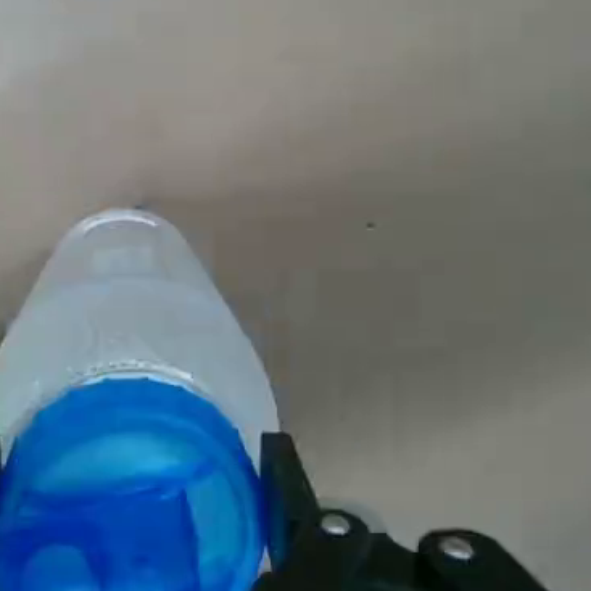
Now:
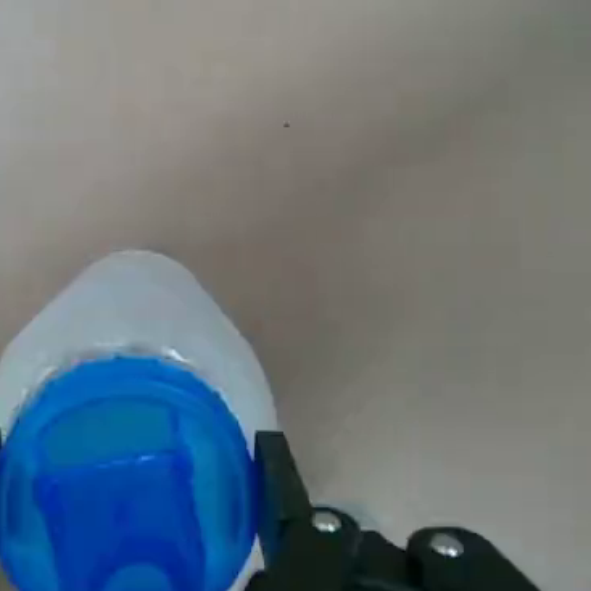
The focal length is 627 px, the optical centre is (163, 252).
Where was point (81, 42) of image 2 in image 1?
[191, 115]
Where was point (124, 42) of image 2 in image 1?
[233, 122]
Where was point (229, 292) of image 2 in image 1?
[277, 359]
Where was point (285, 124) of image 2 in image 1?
[365, 223]
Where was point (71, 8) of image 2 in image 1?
[189, 81]
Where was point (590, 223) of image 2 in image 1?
out of view
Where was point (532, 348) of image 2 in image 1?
[531, 448]
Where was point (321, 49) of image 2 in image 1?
[416, 160]
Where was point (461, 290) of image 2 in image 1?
[483, 391]
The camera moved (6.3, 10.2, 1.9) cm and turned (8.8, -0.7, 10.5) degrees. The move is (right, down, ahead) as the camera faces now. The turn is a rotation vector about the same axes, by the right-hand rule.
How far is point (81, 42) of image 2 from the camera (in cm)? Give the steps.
Match in image 1: (191, 115)
Lens distortion: small
Without the rotation = (191, 115) rotated by (-8.8, 0.7, -10.5) degrees = (182, 209)
Shift in y = 209 − 42 = 167 px
Pixels from centre = 209 − 252 = -43 px
Depth = (focal length × move down − pixels from centre × move ahead) ÷ shift = (627 × 10.2 − (-43) × 1.9) ÷ 167 = (6395.4 − (-81.7)) ÷ 167 = 6477.1 ÷ 167 = 38.8 cm
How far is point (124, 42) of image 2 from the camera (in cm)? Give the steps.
Match in image 1: (233, 122)
Lens distortion: small
Without the rotation = (233, 122) rotated by (-8.8, 0.7, -10.5) degrees = (223, 208)
Shift in y = 208 − 42 = 166 px
Pixels from centre = 208 − 252 = -44 px
Depth = (focal length × move down − pixels from centre × move ahead) ÷ shift = (627 × 10.2 − (-44) × 1.9) ÷ 166 = (6395.4 − (-83.6)) ÷ 166 = 6479 ÷ 166 = 39.0 cm
